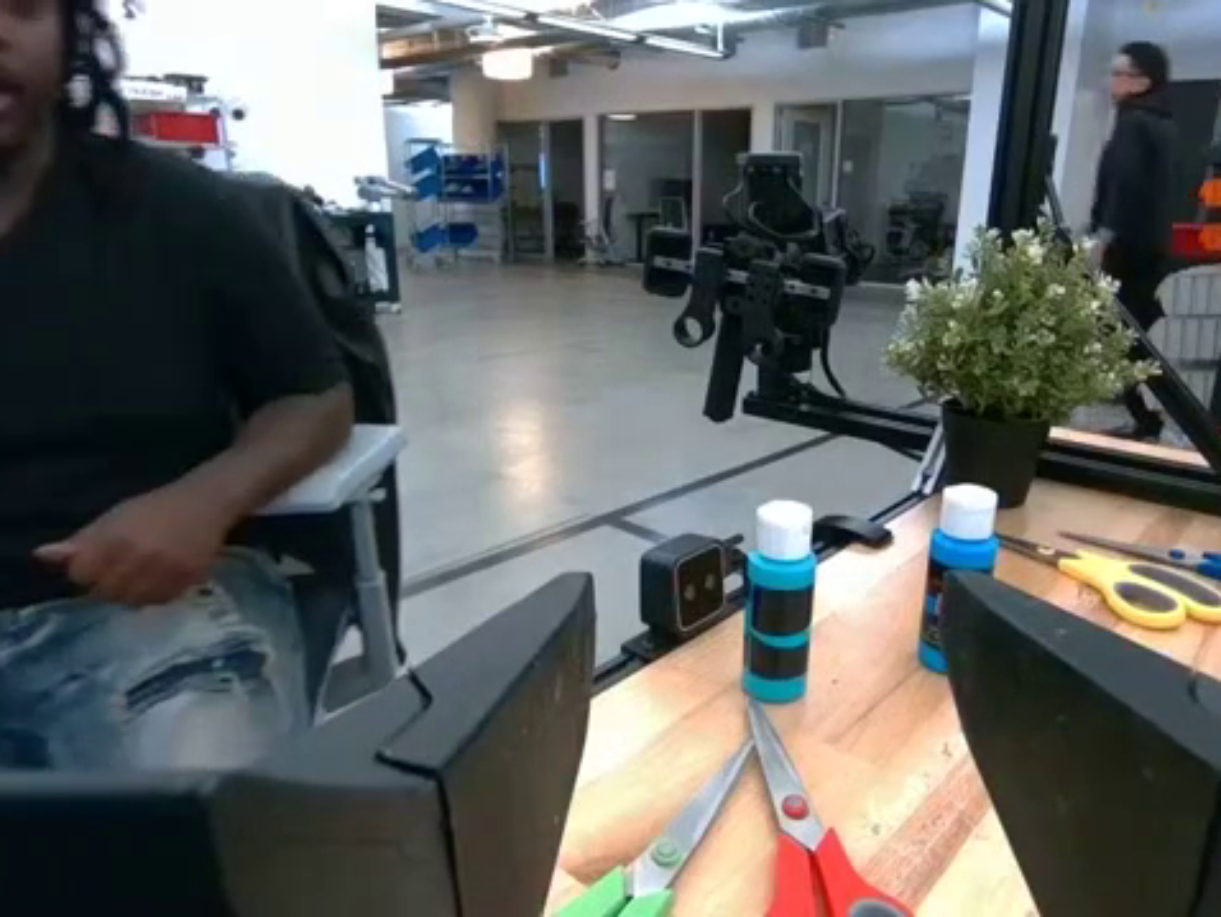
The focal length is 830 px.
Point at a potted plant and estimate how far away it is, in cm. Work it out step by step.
Location: (1028, 343)
Edges: (942, 410), (1114, 286)
Size in pixels = sqrt((1114 - 942)^2 + (410 - 286)^2) = 212 px
Real size ≈ 16.3 cm
Distance = focal length * real size / size in pixels = 830 * 16.3 / 212 = 63.8 cm
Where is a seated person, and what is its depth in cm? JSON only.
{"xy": [95, 435], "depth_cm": 59.6}
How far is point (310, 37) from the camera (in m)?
4.535
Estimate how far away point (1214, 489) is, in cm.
66.2
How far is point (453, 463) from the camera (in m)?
3.006
